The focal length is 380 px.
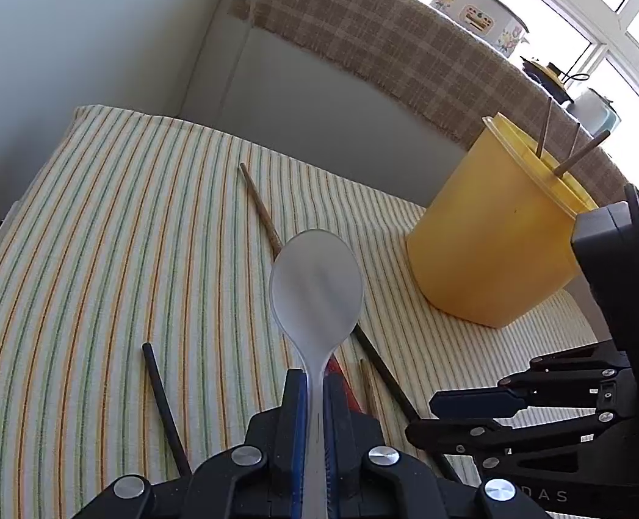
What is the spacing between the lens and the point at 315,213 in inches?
11.44

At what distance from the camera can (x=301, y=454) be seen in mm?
76

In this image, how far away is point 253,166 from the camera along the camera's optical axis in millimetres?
299

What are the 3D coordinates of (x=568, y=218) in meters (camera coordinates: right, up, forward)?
(0.160, 0.030, 0.203)

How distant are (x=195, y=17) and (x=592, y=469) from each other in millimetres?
558

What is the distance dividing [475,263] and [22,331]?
0.28 m

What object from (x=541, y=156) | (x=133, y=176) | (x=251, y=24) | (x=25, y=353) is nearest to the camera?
(x=25, y=353)

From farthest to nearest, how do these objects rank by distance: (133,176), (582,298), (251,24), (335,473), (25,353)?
(582,298)
(251,24)
(133,176)
(25,353)
(335,473)

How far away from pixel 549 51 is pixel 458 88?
0.86 metres

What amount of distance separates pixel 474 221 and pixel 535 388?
125mm

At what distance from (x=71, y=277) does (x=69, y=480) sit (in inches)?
3.96

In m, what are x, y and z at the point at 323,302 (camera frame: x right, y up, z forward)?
(0.001, -0.015, 0.136)

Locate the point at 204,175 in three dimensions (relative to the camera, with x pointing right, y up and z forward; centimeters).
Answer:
(-8.3, 6.2, 26.1)

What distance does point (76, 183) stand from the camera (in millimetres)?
200

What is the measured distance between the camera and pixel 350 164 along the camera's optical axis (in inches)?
19.96

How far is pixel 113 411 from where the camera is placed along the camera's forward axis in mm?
132

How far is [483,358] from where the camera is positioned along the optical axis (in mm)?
276

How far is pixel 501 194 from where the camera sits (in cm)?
22.3

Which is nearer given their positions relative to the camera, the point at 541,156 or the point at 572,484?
the point at 572,484

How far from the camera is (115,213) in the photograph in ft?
0.66

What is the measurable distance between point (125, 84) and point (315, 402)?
1.401 feet

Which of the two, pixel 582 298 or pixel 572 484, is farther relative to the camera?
pixel 582 298

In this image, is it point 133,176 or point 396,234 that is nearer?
point 133,176
